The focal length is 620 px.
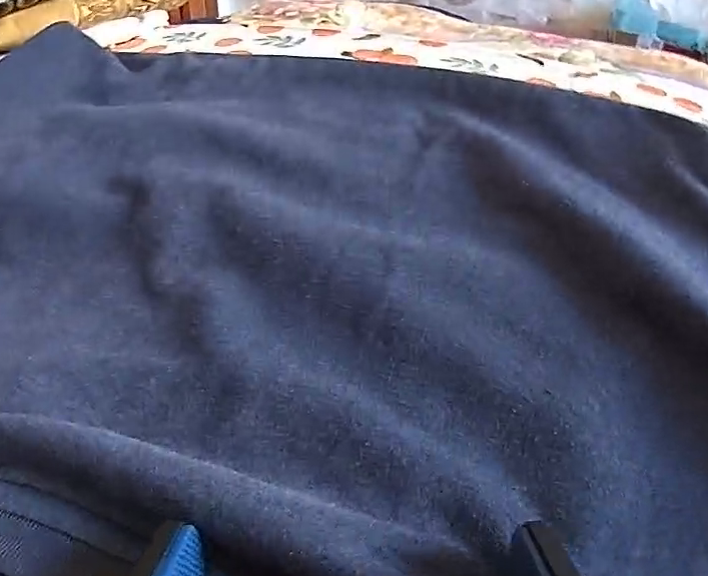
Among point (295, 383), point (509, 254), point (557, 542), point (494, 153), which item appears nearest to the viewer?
point (557, 542)

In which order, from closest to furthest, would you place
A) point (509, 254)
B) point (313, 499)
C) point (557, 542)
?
point (557, 542) < point (313, 499) < point (509, 254)

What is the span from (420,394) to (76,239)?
122mm

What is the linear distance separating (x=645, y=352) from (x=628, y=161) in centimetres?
9.8

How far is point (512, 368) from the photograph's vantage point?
0.14m

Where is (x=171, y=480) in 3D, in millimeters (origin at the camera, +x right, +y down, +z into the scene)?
(-34, 35, 108)

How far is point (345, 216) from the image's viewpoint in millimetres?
182

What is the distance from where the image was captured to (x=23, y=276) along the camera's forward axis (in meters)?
0.17

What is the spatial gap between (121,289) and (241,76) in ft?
0.50

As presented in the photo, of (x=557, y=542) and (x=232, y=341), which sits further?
(x=232, y=341)

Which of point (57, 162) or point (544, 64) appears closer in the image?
point (57, 162)

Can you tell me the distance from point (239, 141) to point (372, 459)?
0.14 m

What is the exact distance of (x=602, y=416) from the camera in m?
0.12

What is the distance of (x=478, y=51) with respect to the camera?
1171 millimetres

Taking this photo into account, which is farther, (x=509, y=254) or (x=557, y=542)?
(x=509, y=254)

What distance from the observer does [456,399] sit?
5.09 inches

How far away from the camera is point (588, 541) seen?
0.10 m

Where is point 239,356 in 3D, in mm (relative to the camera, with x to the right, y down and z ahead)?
(-26, 16, 141)

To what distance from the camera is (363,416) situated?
125 mm

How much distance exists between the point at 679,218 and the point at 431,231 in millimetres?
86

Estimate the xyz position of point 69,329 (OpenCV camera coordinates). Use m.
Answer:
(-0.076, 0.009, 0.152)

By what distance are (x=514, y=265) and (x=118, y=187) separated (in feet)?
0.44

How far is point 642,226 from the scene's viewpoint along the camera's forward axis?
0.17m
